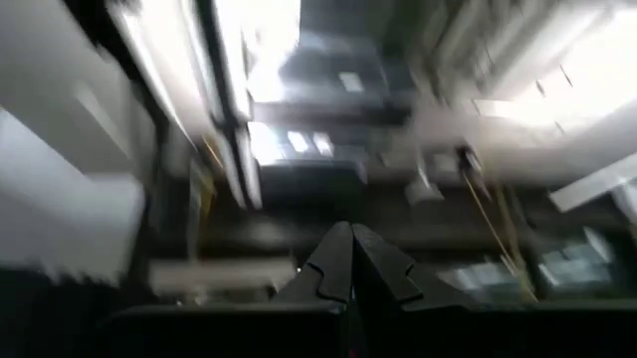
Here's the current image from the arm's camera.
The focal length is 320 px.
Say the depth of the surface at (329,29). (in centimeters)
roughly 168 centimetres
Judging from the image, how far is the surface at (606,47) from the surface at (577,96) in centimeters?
roughly 58 centimetres
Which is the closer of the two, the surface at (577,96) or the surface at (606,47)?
the surface at (606,47)
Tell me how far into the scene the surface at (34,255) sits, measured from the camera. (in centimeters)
roughly 239 centimetres
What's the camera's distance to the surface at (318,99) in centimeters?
roughly 221 centimetres
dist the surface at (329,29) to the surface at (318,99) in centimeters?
roughly 59 centimetres
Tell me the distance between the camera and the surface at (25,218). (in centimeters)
roughly 247 centimetres
